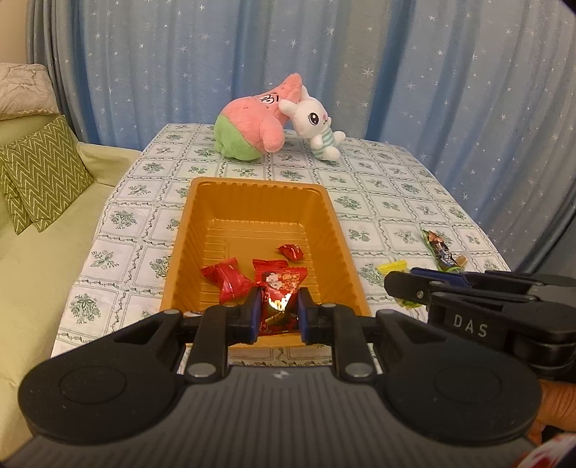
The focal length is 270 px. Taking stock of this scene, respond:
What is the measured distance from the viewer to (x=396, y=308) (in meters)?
0.348

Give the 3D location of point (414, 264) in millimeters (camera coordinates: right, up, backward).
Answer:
(231, -63, -419)

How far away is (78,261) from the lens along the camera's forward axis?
70.7 centimetres

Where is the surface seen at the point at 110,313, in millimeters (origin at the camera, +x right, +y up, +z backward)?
(-215, -109, -277)

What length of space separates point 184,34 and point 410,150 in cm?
92.9

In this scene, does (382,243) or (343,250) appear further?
(382,243)

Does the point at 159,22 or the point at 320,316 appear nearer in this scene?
the point at 320,316

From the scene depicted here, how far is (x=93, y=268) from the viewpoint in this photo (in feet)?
1.047

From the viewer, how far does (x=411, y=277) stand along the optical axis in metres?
0.174

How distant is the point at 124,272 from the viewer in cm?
32.9

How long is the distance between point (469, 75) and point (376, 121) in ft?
1.365

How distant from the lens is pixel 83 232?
2.615 ft

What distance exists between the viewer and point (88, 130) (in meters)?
1.025

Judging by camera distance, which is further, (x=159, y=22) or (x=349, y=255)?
(x=159, y=22)

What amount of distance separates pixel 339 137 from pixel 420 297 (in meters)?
0.576

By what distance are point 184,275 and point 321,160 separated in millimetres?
476

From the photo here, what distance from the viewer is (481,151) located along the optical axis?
31.14 inches

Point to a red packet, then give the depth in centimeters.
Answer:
[279, 288], 14.8 centimeters
